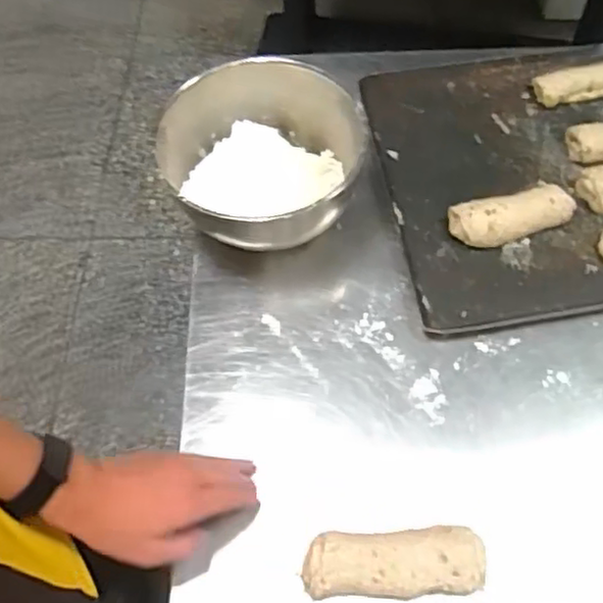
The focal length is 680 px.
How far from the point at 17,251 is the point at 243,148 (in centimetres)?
106.4

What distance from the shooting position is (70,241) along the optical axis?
169.0 centimetres

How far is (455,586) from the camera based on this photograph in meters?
0.584

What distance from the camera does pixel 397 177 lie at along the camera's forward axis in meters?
0.846

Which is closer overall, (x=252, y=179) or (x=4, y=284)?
(x=252, y=179)

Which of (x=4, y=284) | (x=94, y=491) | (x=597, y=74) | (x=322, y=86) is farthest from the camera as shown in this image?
(x=4, y=284)

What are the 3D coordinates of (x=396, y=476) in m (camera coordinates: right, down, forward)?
(0.094, 0.171, 0.662)

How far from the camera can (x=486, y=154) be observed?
0.856 meters

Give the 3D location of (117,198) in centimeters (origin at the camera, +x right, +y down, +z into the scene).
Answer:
(-45.2, -25.7, 172.5)

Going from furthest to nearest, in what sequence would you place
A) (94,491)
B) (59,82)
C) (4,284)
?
(59,82), (4,284), (94,491)

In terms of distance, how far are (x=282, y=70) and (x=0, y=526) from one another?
0.526 m

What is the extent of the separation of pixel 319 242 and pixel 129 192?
42.25 inches

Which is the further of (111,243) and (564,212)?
(111,243)

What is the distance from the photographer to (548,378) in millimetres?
692

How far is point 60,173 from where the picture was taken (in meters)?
1.780

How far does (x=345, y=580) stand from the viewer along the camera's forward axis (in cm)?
58.6

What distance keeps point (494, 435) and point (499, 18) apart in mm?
1775

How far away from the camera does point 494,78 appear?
911 mm

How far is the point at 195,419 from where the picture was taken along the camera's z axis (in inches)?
27.27

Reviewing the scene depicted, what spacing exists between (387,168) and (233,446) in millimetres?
392

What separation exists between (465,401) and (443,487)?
0.090 metres

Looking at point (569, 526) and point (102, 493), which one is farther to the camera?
point (569, 526)

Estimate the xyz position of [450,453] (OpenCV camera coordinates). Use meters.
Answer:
(0.148, 0.150, 0.664)
